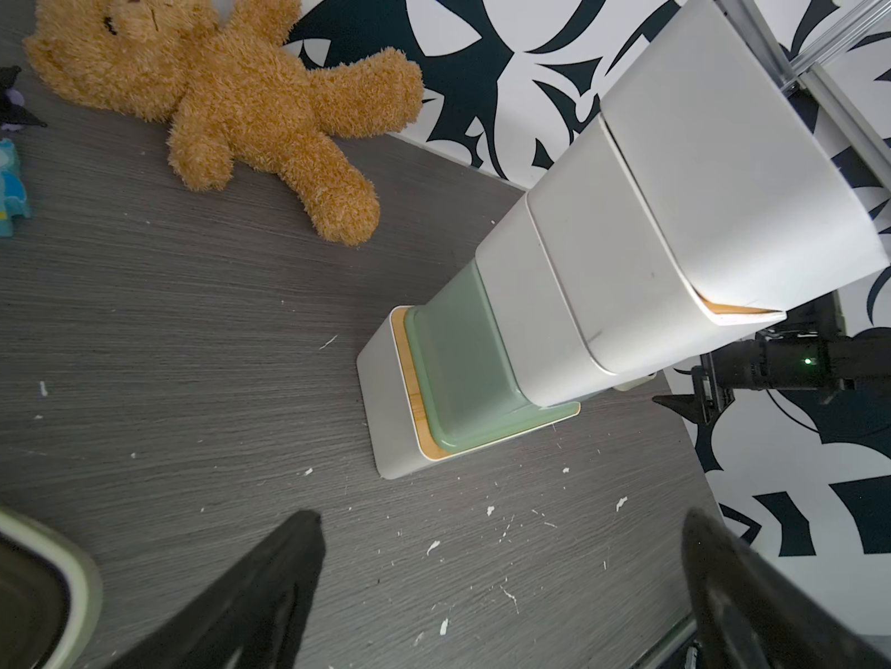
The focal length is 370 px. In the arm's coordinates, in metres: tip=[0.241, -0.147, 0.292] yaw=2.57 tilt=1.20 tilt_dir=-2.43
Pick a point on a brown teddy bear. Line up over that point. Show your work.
Brown teddy bear: pixel (146, 59)
Where the gripper would land: (270, 589)
Error right in the image: about -0.220 m
Error up in the image: about 0.335 m
Image right, in the arm's axes = (cos(yaw), sin(yaw)) = (cos(2.57), sin(2.57)) = (-0.841, 0.541)
Image up, in the arm's axes = (-sin(yaw), cos(yaw)) = (-0.541, -0.841)
Move = error right * image right + error up * image up = -0.220 * (-0.841, 0.541) + 0.335 * (-0.541, -0.841) = (0.004, -0.401) m
New position = tip + move = (0.241, -0.147) + (0.004, -0.401) = (0.245, -0.548) m
Length of the move = sqrt(0.004^2 + (-0.401)^2) = 0.401 m
Lined up before the move (within 0.02 m)? 0.401 >= 0.02, so no
